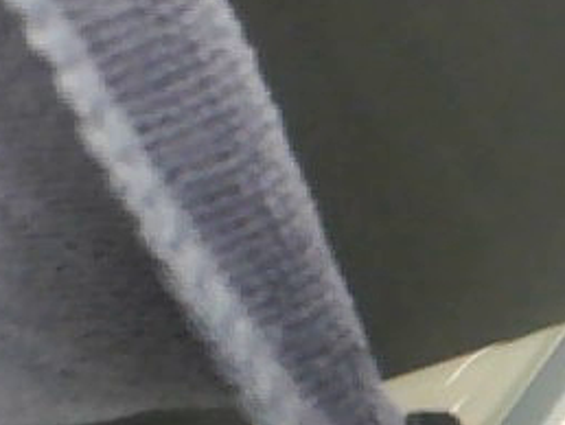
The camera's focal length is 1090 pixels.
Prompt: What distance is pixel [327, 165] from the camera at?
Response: 48.6 cm

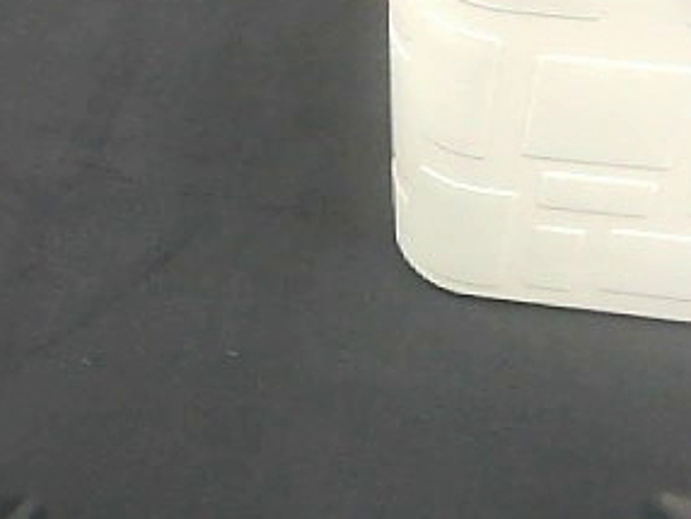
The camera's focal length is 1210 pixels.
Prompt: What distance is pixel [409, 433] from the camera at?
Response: 42.1 cm

